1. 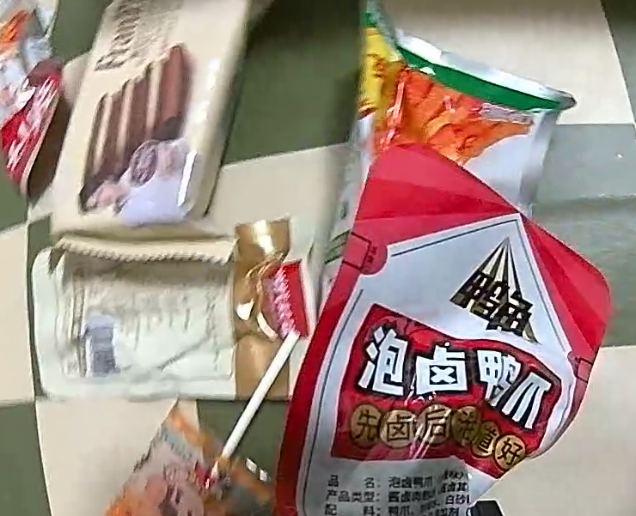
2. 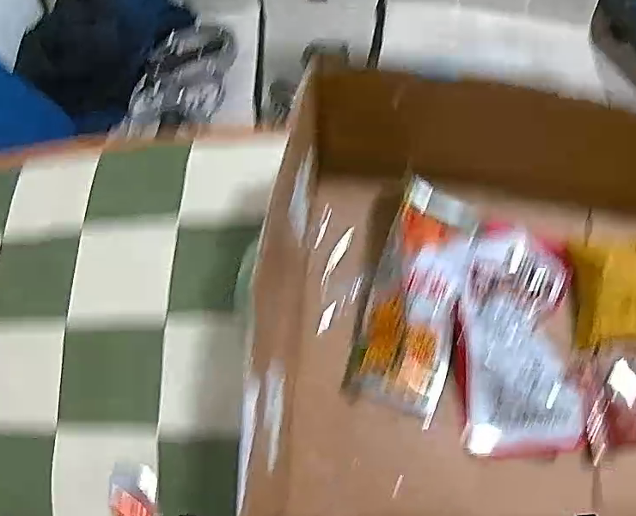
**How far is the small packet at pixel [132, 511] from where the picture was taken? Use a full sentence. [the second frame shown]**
The camera is separated from the small packet at pixel [132, 511] by 28.7 cm.

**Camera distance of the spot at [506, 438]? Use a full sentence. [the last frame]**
The z-distance from the camera to the spot at [506, 438] is 28.5 cm.

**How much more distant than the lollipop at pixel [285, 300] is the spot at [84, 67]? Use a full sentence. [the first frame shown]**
Taking the lollipop at pixel [285, 300] as the reference, the spot at [84, 67] is farther away by 3.5 cm.

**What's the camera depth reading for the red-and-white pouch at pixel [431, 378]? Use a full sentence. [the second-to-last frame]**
The red-and-white pouch at pixel [431, 378] has a depth from the camera of 10.1 cm.

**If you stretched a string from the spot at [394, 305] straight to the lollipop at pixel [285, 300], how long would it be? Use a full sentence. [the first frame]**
The spot at [394, 305] and the lollipop at pixel [285, 300] are 5.3 cm apart.

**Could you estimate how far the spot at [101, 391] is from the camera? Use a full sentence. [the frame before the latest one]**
The spot at [101, 391] sits 15.9 cm from the camera.

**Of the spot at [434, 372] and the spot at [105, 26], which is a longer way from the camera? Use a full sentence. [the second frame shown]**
Given the spot at [434, 372] and the spot at [105, 26], the farther one from the lens is the spot at [105, 26].

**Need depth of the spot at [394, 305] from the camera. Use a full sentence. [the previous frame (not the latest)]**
The spot at [394, 305] appears at a camera distance of 10.2 cm.

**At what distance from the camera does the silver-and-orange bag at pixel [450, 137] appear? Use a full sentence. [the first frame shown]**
From the lens, the silver-and-orange bag at pixel [450, 137] is about 14.3 cm away.

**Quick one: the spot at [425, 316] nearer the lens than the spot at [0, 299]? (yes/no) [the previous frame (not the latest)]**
Yes

